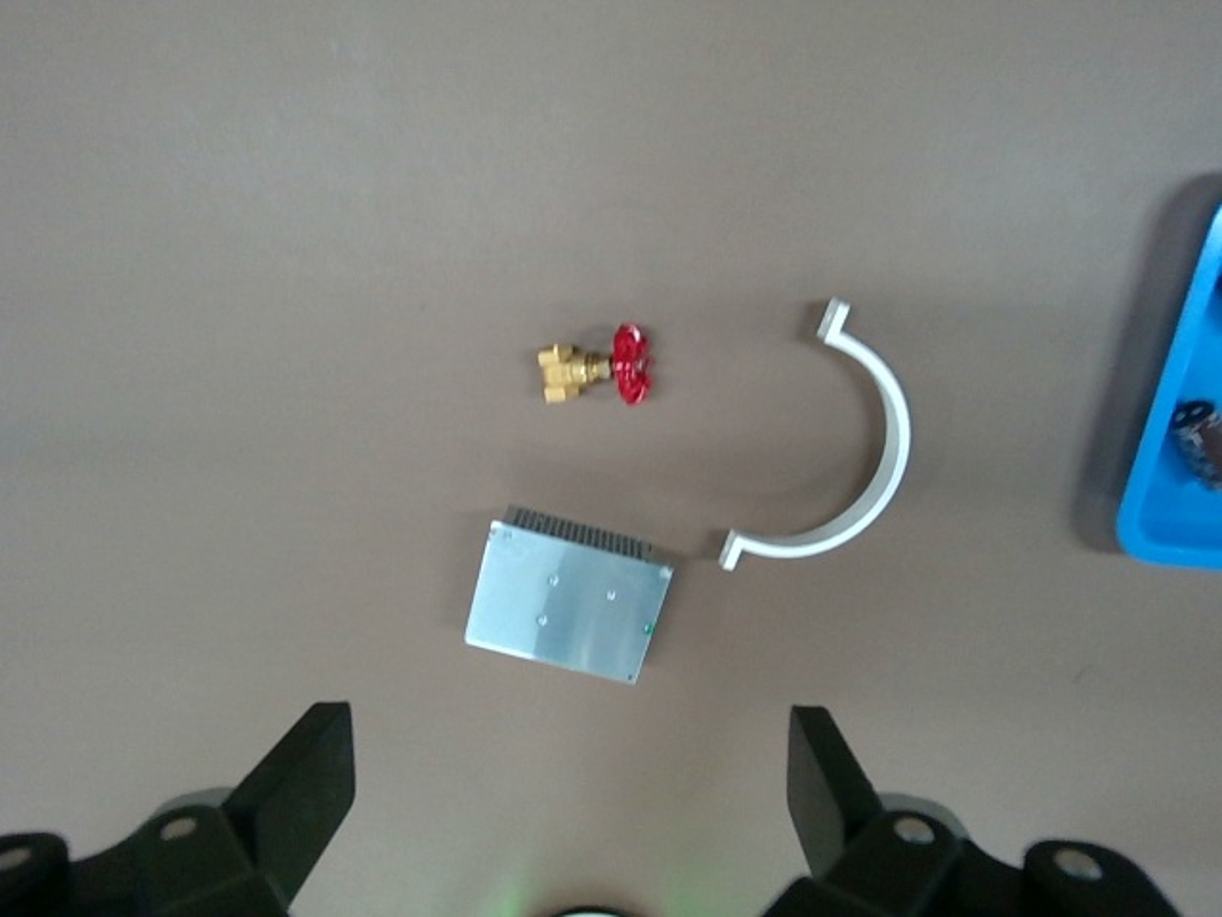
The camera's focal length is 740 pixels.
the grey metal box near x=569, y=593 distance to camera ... 20.6 inches.
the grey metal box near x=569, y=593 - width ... 5.1 inches.
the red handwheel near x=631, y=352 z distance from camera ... 18.4 inches.
